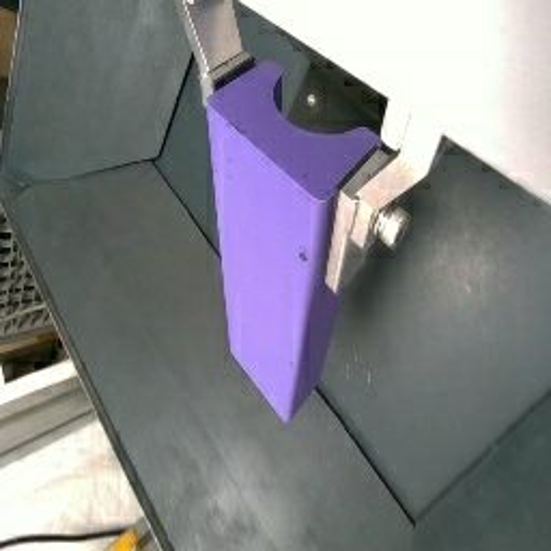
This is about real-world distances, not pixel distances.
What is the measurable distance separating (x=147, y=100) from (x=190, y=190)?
0.11 metres

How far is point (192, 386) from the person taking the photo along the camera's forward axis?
403mm

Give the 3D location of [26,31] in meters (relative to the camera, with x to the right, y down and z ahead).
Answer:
(-0.322, -0.244, 0.444)

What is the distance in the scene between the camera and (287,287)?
0.473 feet

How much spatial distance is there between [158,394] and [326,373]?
0.20 m

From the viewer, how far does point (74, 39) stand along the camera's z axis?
1.470 ft

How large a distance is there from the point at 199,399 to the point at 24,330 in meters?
1.14

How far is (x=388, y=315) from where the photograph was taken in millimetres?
353

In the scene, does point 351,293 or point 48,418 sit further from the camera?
point 48,418

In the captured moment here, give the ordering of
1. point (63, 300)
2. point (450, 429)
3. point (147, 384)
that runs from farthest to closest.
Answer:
point (63, 300) → point (147, 384) → point (450, 429)

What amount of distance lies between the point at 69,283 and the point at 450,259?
0.47 m

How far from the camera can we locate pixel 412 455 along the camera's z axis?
35.1cm

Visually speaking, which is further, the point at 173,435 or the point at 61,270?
the point at 61,270

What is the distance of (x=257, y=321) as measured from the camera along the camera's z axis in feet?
0.60

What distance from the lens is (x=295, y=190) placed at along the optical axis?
112mm

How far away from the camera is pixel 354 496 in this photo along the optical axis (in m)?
0.36

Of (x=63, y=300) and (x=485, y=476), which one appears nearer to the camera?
(x=485, y=476)

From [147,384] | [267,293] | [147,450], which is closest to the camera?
[267,293]

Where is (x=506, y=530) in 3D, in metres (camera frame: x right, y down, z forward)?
(0.195, 0.157, 0.273)

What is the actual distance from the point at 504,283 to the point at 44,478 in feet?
1.76

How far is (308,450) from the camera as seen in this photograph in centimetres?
37.4

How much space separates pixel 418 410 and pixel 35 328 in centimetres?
135.0

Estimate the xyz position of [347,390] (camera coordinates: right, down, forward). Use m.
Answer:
(0.090, 0.099, 0.386)
